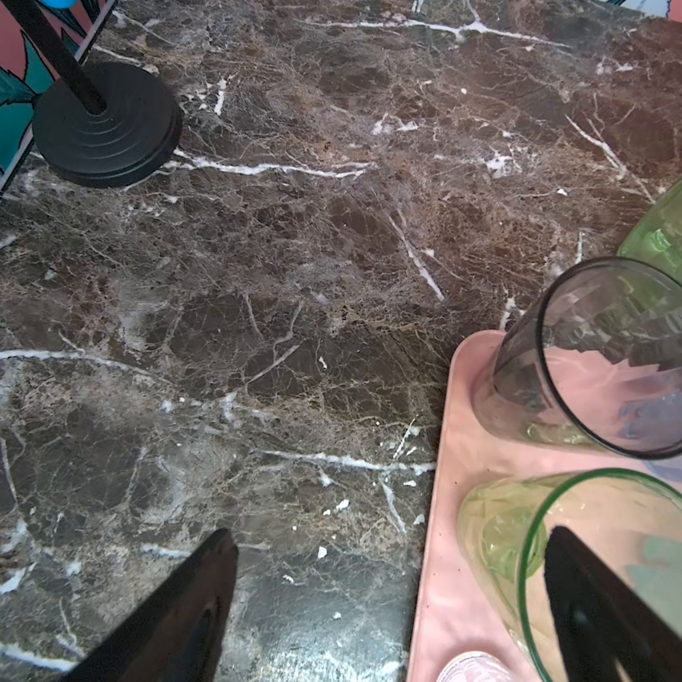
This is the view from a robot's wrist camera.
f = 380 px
What left-right and up-down translation of the end effector aligns it with the black stand near column 108, row 115, leaving depth alone? A rough figure will do. Answer: In the wrist camera view, aligning the jaws with the black stand near column 108, row 115 takes a move of 23 centimeters left and 9 centimeters up.
I'd like the distance from the camera to the black stand near column 108, row 115. A rough figure will do. Answer: The picture puts the black stand near column 108, row 115 at a depth of 32 centimeters.
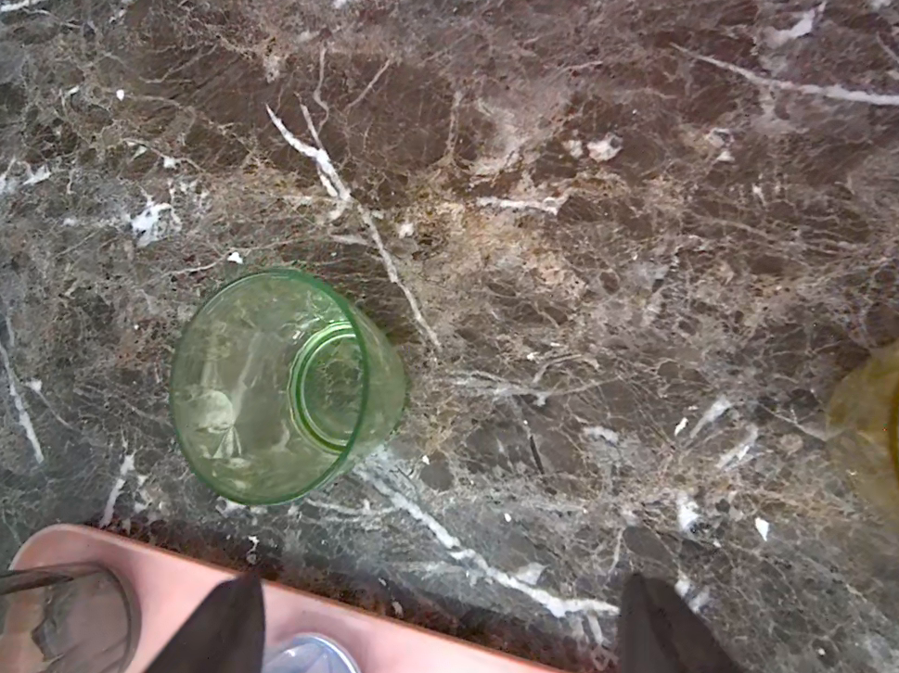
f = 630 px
I'd like the distance from the camera to the tall green faceted tumbler near column 323, row 406. A rough figure will do. Answer: The picture puts the tall green faceted tumbler near column 323, row 406 at a depth of 33 centimeters.
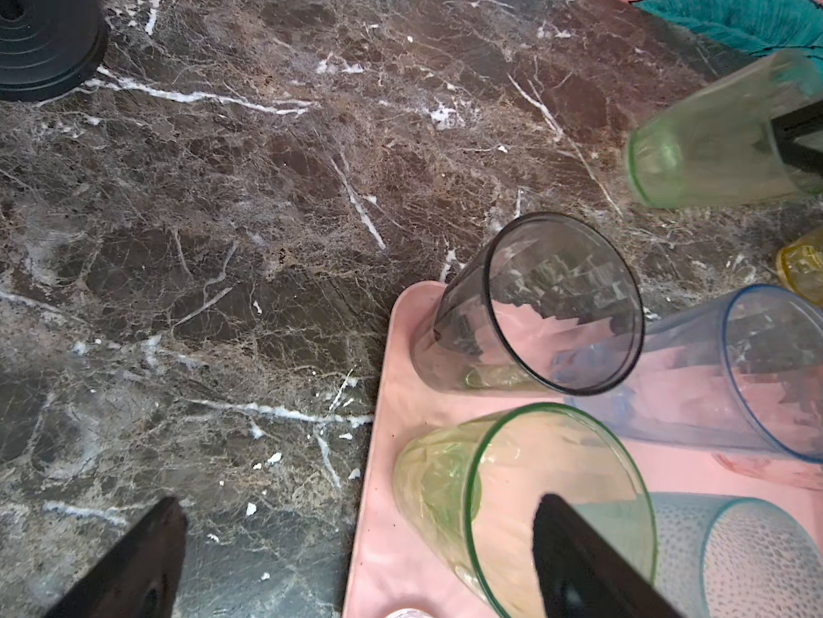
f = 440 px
I'd like the distance from the camera to the black stand near column 16, row 22. A rough figure will do. Answer: The picture puts the black stand near column 16, row 22 at a depth of 32 centimeters.
